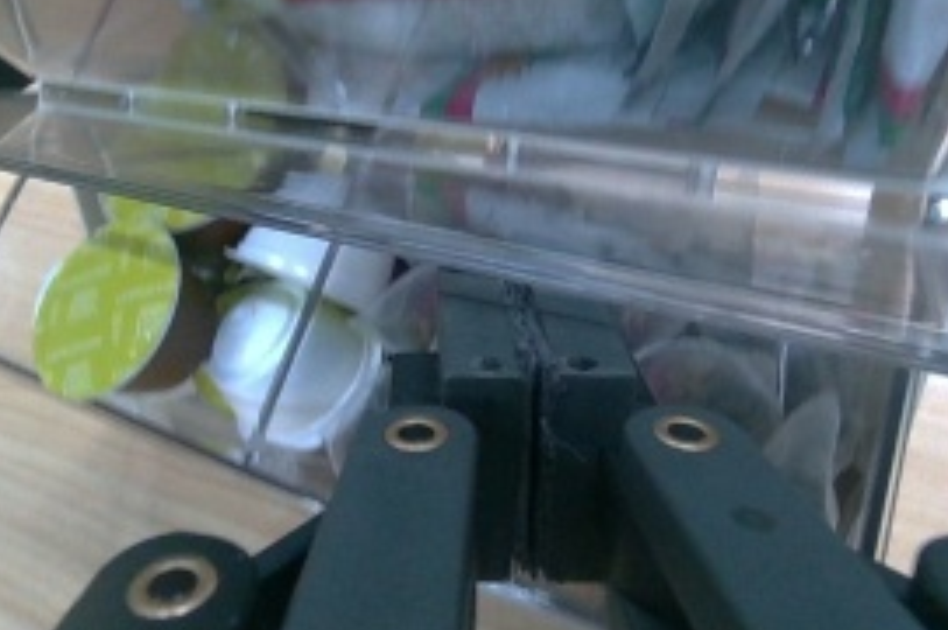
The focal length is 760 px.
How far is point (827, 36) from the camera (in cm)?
12.3
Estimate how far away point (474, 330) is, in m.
0.09
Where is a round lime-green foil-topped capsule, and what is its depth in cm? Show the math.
Position in the image: (110, 295)
Opposite edges: (91, 397), (120, 224)
Size in the image = sqrt((120 - 91)^2 + (397 - 224)^2) = 175 px
Physical size: about 5.0 cm
Distance from the camera = focal length * physical size / size in the image = 760 * 5.0 / 175 = 21.7 cm
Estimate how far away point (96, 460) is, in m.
0.29
